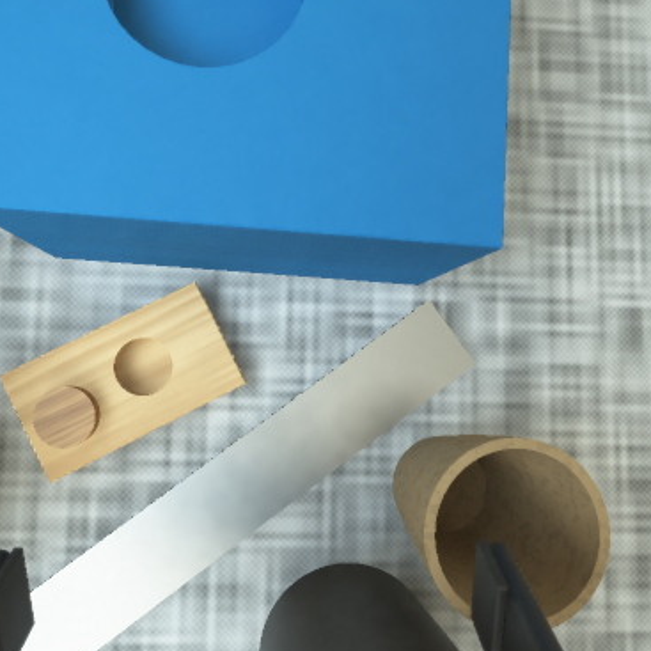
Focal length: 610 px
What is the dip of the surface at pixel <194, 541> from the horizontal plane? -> 0°
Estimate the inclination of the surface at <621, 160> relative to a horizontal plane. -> 0°
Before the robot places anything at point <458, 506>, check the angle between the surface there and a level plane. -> 0°
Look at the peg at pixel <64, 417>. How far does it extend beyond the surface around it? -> 0.7 cm
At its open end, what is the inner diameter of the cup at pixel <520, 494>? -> 4.6 cm
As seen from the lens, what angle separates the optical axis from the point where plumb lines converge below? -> 8°
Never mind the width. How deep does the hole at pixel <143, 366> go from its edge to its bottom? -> 0.9 cm
